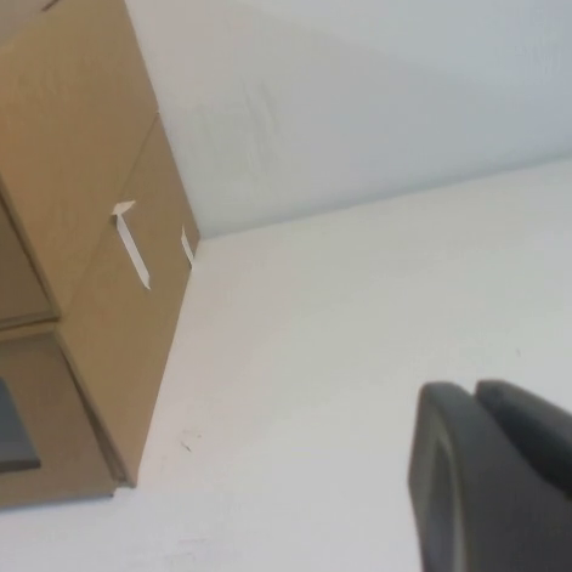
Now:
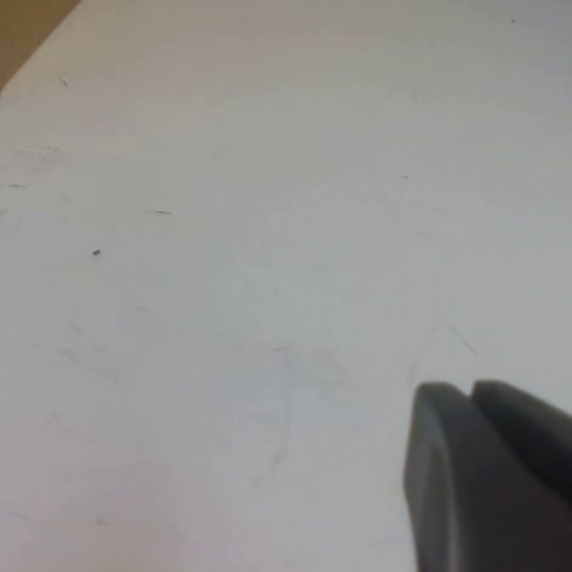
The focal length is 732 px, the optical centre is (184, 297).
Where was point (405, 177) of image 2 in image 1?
hidden
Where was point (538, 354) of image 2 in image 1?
out of view
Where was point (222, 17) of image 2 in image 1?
[301, 305]
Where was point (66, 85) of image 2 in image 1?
[188, 449]
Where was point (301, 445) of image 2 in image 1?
out of view
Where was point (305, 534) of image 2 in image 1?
out of view
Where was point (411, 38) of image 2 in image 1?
[485, 265]
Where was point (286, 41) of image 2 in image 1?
[368, 315]
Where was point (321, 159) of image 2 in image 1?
hidden
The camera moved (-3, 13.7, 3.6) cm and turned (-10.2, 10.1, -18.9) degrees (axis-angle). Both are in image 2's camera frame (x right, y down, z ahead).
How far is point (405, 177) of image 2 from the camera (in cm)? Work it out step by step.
Same point in image 1: hidden, so can't triangulate
Depth by eye ≈ 42.8 cm
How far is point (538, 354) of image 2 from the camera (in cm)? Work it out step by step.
Same point in image 1: out of view, so can't triangulate
Depth by eye ≈ 32.2 cm
